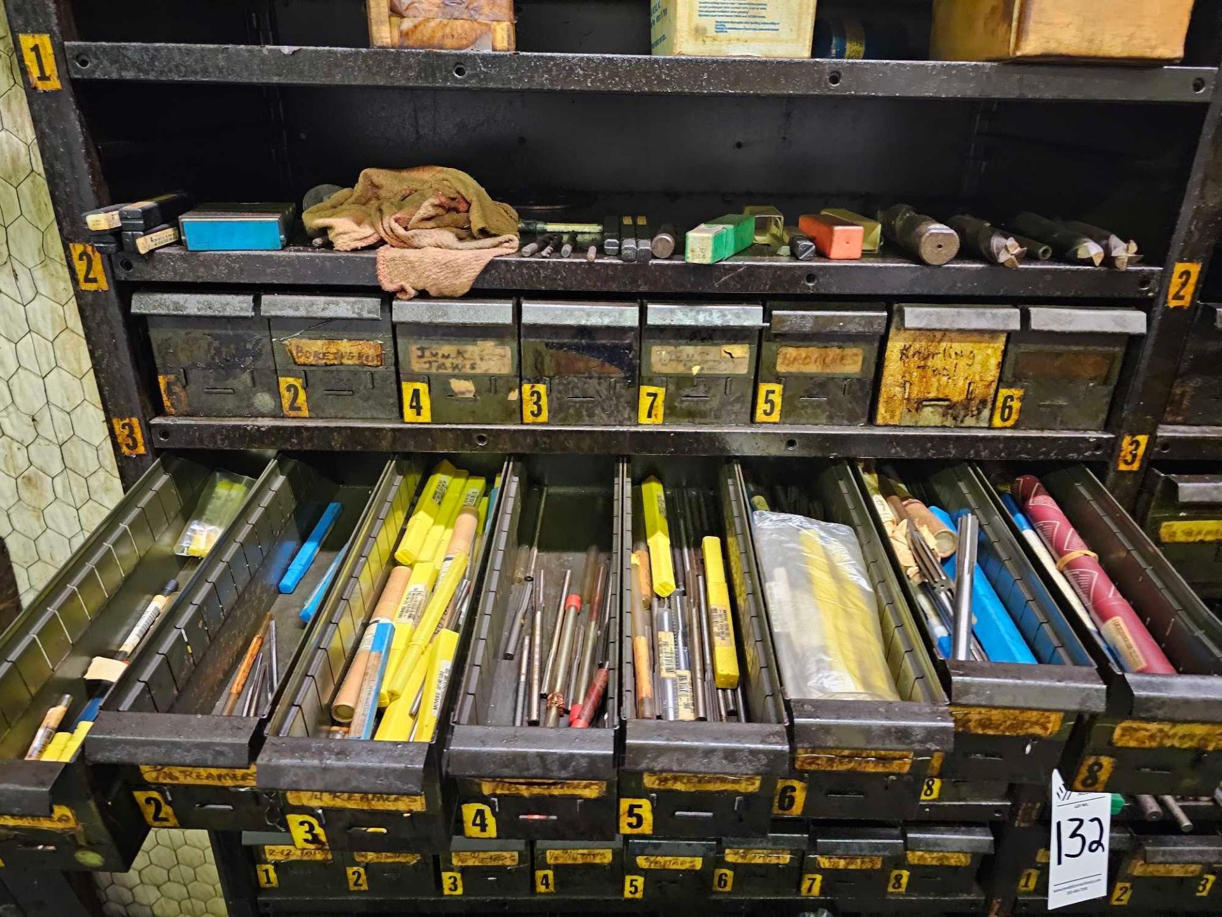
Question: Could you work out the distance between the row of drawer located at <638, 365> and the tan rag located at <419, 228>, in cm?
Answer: 21.6 centimeters.

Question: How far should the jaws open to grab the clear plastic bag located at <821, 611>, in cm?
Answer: 8.8 centimeters.

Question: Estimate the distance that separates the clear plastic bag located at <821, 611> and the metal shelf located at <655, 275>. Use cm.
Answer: 30.4 centimeters.

